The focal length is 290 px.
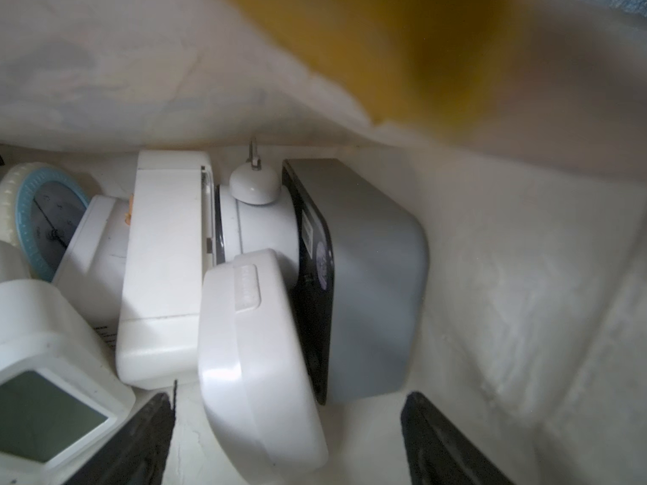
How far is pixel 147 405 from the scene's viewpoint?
77 millimetres

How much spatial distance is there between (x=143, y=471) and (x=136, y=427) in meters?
0.01

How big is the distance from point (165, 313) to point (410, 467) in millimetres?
115

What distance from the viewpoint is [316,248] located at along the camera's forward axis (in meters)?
0.15

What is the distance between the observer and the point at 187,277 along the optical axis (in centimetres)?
14.0

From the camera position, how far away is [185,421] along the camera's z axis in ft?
0.56

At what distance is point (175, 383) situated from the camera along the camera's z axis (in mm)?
157

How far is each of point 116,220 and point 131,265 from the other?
32mm

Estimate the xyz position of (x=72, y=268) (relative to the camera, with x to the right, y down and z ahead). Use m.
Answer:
(-0.127, 0.012, 0.130)

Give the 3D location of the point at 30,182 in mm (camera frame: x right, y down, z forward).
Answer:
(-172, -33, 147)

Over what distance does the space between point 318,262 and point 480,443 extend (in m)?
0.16

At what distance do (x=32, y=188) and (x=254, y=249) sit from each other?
5.43 inches

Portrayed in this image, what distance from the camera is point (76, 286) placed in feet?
0.42

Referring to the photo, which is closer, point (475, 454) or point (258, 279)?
point (475, 454)

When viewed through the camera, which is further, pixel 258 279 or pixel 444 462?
pixel 258 279

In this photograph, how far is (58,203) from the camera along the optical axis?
0.530ft

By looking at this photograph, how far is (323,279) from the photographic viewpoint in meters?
0.15

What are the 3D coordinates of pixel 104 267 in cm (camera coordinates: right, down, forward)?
(-11.3, 1.2, 13.4)

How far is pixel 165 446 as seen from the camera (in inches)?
3.36

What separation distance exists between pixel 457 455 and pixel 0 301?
0.501 feet
